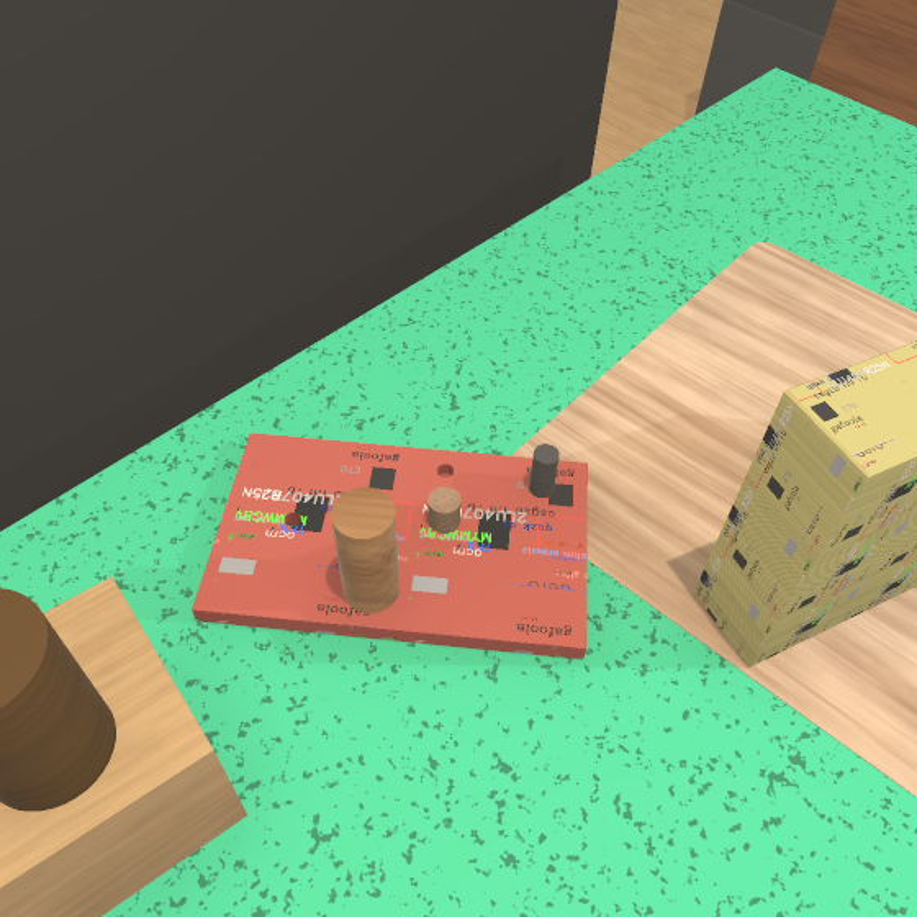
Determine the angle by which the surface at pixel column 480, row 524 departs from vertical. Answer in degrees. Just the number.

90

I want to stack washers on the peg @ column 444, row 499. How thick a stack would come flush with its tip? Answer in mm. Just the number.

17

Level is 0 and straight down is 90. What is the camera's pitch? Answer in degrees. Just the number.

51

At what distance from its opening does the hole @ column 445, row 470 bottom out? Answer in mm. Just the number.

8

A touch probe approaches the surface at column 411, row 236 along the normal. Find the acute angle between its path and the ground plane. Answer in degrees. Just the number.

0

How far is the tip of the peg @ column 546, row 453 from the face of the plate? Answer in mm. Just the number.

28

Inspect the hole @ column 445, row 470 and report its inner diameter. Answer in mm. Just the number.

9

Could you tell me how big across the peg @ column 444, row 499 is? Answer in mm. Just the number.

16

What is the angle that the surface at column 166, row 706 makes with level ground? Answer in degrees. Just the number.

0

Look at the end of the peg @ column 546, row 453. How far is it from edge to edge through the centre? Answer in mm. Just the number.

13

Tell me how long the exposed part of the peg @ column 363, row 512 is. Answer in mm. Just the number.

62

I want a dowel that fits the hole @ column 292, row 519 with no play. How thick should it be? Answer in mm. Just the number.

9

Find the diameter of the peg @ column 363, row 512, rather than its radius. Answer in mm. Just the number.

27

